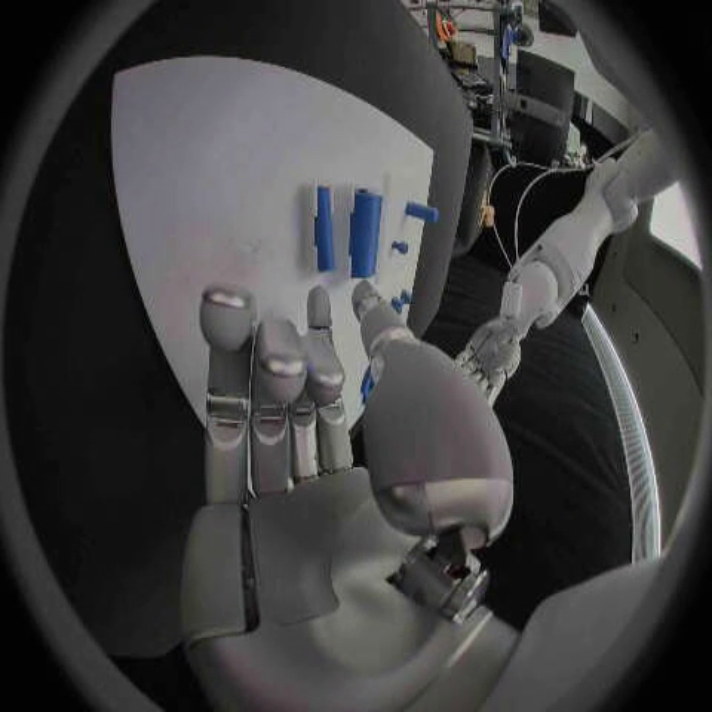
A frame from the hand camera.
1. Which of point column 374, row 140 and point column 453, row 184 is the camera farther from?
point column 453, row 184
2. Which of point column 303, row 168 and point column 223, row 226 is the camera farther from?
point column 303, row 168
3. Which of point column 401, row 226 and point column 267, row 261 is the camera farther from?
point column 401, row 226
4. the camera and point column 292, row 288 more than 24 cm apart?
no
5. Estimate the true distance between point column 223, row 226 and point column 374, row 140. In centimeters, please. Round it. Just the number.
16
